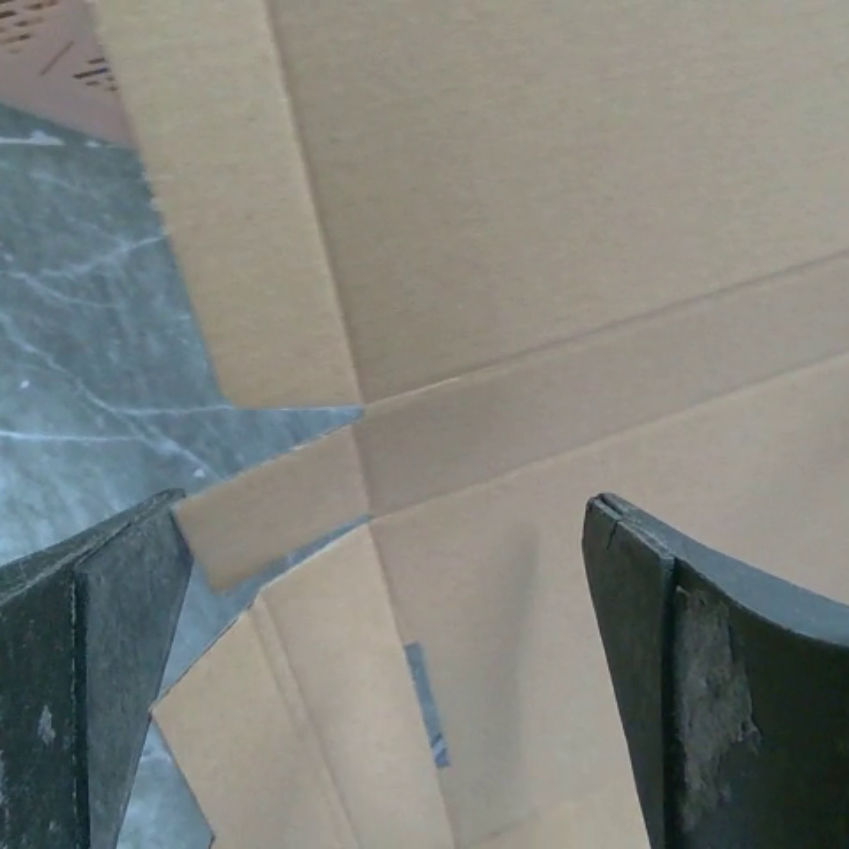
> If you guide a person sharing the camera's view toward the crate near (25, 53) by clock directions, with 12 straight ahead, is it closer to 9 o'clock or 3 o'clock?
9 o'clock
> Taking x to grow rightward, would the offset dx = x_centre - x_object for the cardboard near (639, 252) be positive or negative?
negative
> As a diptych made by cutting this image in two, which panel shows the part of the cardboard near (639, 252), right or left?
right
